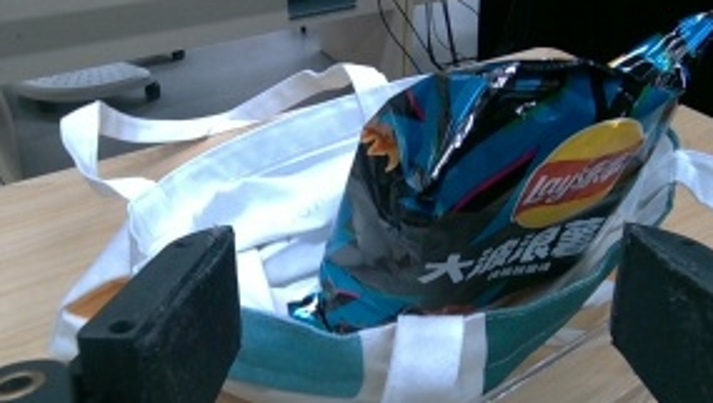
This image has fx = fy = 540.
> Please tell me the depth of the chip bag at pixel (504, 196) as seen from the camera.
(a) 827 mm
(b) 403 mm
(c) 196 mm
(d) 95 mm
c
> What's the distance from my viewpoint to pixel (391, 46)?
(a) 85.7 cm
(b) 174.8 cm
b
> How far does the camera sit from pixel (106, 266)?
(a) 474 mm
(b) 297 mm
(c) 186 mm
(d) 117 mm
b
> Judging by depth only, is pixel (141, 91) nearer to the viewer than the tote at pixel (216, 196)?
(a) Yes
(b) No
b
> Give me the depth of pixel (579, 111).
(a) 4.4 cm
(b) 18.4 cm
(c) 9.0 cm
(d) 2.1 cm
b
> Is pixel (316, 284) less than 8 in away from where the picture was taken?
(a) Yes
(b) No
b
